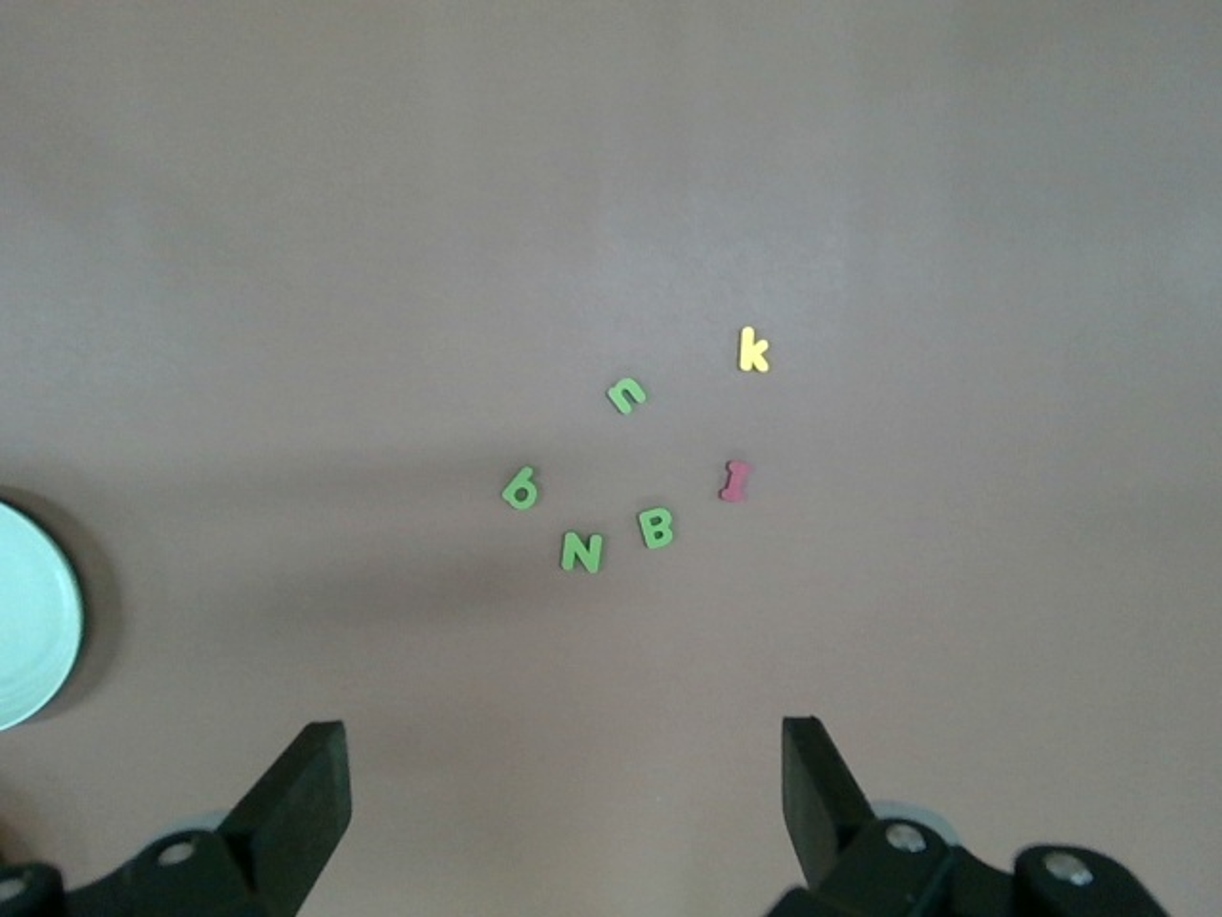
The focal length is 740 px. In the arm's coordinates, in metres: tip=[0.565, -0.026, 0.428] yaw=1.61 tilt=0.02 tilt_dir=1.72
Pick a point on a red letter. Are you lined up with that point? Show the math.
Red letter: pixel (737, 480)
Where the gripper would land: (586, 475)
Gap right in the picture ~ 0.121 m
Gap up in the picture ~ -0.006 m
Picture right, in the arm's axes = (cos(yaw), sin(yaw)) = (cos(1.61), sin(1.61)) = (-0.039, 0.999)
Picture up, in the arm's axes = (-sin(yaw), cos(yaw)) = (-0.999, -0.039)
Move = gap right * picture right + gap up * picture up = 0.121 * (-0.039, 0.999) + (-0.006) * (-0.999, -0.039) = (0.001, 0.121) m
Target = tip + move = (0.565, -0.026) + (0.001, 0.121) = (0.566, 0.095) m
Distance to move = sqrt(0.001**2 + 0.121**2) = 0.121 m
Lined up (within 0.02 m)? 0.121 >= 0.02, so no
